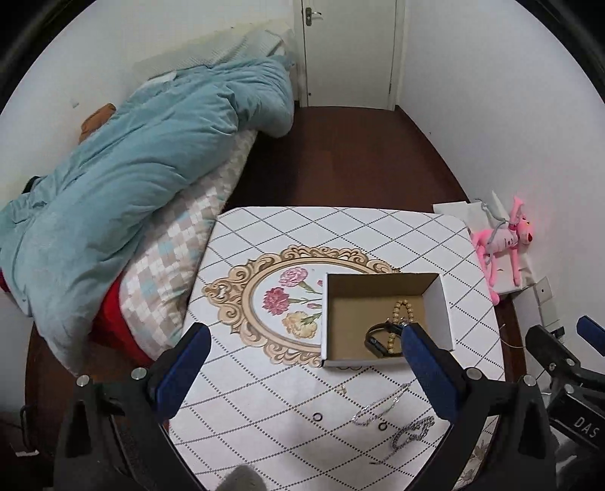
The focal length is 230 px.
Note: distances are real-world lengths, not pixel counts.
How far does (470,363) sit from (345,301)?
25.0 centimetres

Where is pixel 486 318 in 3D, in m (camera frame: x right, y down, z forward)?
(0.334, 0.114, 0.320)

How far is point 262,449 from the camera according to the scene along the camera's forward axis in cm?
23.9

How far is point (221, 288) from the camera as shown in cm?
38.5

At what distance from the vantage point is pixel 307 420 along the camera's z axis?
0.264 metres

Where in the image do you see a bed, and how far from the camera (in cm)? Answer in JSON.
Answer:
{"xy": [114, 212], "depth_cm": 30.2}

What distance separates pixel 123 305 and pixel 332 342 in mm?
373

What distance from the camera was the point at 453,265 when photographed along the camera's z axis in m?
0.388

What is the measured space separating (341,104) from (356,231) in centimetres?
198.7

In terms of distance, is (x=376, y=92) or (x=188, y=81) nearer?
(x=188, y=81)

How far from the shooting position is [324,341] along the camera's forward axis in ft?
0.858

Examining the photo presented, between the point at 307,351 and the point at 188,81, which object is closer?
the point at 307,351

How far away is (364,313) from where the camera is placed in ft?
1.141

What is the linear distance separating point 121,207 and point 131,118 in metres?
0.772

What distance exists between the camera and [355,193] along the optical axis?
1.146 metres

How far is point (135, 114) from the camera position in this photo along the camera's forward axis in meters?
0.674

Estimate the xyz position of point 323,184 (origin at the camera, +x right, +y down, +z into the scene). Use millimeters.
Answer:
(102, -382, 1191)

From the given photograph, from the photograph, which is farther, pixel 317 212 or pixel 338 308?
pixel 317 212
